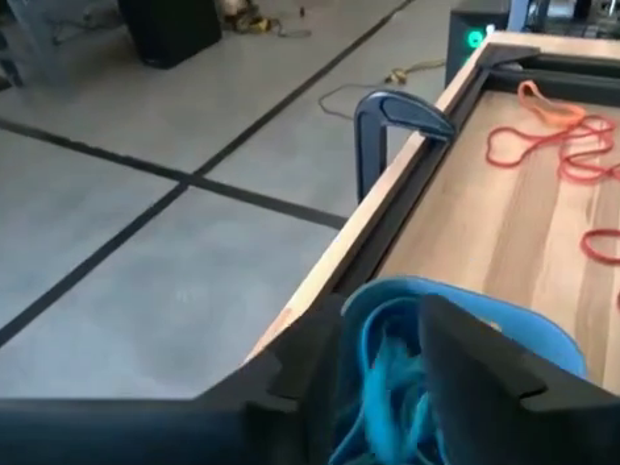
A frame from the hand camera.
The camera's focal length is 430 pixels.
**Is the blue clamp at a distance of less than 600mm from the tips of the gripper fingers?**
Yep

**how far is the blue basket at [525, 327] in front of gripper along the direction its pointing
[mm] Answer in a sentence.**
The axial distance from the jaws to the blue basket is 66mm.

**How big is the sideways gap from the hand to the blue basket, and which way in mm? Answer in a sentence.**
Measured sideways from the fingers, the position of the blue basket is 68mm right.

**Find the gripper-frame vertical offset from the pointing axis to the blue basket. [mm] Answer in a sentence.**
The gripper-frame vertical offset from the gripper line to the blue basket comes out to 44mm down.

